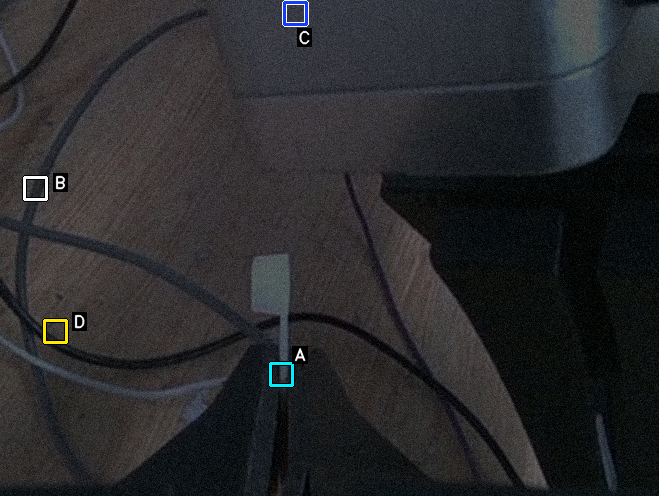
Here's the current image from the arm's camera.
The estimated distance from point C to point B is 177 mm.
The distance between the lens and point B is 236 mm.
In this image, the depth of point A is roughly 126 mm.
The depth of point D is 210 mm.
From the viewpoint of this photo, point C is 81 mm away.
